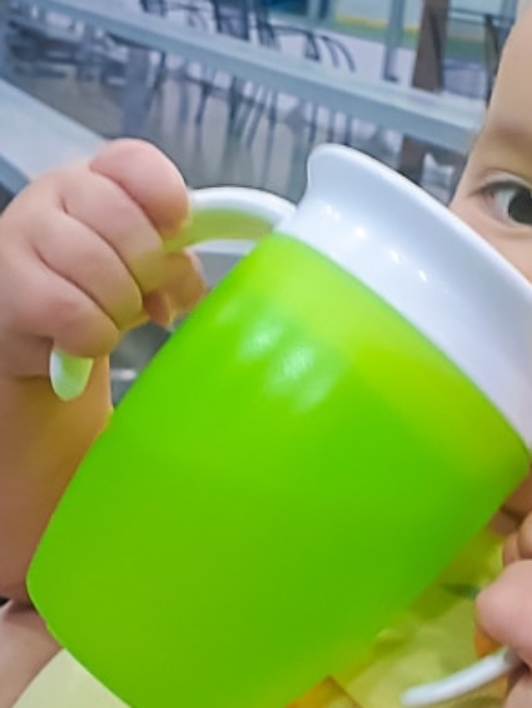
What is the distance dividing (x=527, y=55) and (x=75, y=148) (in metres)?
2.16

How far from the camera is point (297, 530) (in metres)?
0.52

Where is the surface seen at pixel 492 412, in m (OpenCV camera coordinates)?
(0.09, 0.02, 0.52)

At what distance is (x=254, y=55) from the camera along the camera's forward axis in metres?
3.64

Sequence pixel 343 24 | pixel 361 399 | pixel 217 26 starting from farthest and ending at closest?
pixel 217 26 > pixel 343 24 > pixel 361 399

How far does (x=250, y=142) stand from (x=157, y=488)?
4961 millimetres

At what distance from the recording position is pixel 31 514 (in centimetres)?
88

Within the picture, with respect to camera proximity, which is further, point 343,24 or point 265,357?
point 343,24

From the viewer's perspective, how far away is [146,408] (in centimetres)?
56

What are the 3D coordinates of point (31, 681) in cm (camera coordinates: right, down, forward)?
(-17, 23, 92)

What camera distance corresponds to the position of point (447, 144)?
1965mm

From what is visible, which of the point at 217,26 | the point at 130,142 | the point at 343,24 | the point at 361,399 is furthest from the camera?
the point at 217,26

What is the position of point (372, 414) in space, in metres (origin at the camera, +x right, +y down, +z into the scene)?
(0.04, 0.02, 0.51)

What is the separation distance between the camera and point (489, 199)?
2.30ft

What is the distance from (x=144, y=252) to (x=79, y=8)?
470 centimetres

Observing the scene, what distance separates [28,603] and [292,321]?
1.79ft

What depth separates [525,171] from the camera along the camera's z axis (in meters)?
0.66

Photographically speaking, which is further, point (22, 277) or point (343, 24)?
point (343, 24)

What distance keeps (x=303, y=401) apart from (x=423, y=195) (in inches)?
3.7

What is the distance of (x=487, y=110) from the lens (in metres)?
0.74

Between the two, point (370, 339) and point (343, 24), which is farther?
point (343, 24)

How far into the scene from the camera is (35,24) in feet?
26.2

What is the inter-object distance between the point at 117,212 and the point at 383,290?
21 centimetres
